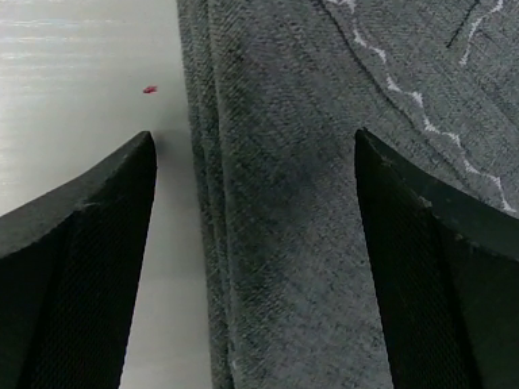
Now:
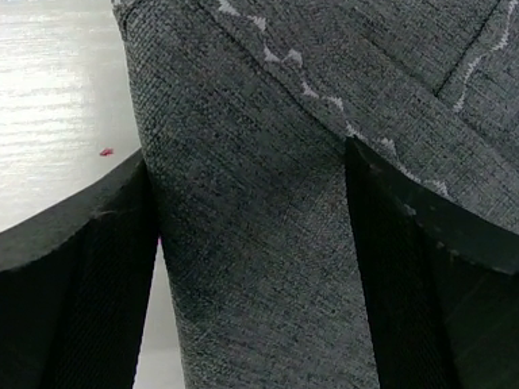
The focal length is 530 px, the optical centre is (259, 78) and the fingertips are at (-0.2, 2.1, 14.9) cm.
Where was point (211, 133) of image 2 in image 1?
[281, 63]
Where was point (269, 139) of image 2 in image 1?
[324, 81]
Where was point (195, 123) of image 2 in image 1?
[271, 51]
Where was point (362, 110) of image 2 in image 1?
[401, 63]
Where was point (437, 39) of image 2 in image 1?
[446, 1]
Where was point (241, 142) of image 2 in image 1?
[301, 79]
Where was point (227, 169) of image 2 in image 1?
[292, 102]
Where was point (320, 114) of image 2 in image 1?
[368, 62]
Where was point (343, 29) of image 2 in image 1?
out of view
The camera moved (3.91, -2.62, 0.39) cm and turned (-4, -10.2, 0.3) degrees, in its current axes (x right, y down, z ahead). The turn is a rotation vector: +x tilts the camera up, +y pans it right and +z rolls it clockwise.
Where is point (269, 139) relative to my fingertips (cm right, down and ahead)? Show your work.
In image 1: (324, 81)
Lens distortion: small
With the camera's turn undone = (324, 81) rotated by (4, 10.2, -0.3) degrees = (423, 43)
Disparity in x = 423 - 269 = 154 px
Pixels from centre = 423 - 259 = 164 px
Depth = (focal length · move right - pixels from centre · move ahead) / disparity = (530 · 3.91 - 164 · 0.39) / 154 = (2072.3 - 63.96) / 154 = 2008.34 / 154 = 13.0 cm
Right of the camera = (x - centre x) · depth / focal length = (269 - 259) · 13.0 / 530 = 0.2 cm
Down from the camera = (y - centre y) · depth / focal length = (139 - 78) · 13.0 / 530 = 1.5 cm
From the fingertips = (right, down, depth) - fingertips = (0.2, 1.5, 13.0) - (-0.2, 2.1, 14.9) = (0.4, -0.6, -1.9) cm
Between the fingers? maybe
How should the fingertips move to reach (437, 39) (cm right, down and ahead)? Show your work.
In image 1: (446, 1)
Lens distortion: small
With the camera's turn undone = (446, 1) rotated by (4, 10.2, -0.3) degrees = (563, -47)
Disparity in x = 563 - 437 = 126 px
Pixels from centre = 563 - 259 = 304 px
Depth = (focal length · move right - pixels from centre · move ahead) / disparity = (530 · 3.91 - 304 · 0.39) / 126 = (2072.3 - 118.56) / 126 = 1953.74 / 126 = 15.5 cm
Right of the camera = (x - centre x) · depth / focal length = (437 - 259) · 15.5 / 530 = 5.2 cm
Down from the camera = (y - centre y) · depth / focal length = (39 - 78) · 15.5 / 530 = -1.1 cm
From the fingertips = (right, down, depth) - fingertips = (5.2, -1.1, 15.5) - (-0.2, 2.1, 14.9) = (5.4, -3.2, 0.6) cm
Between the fingers? no
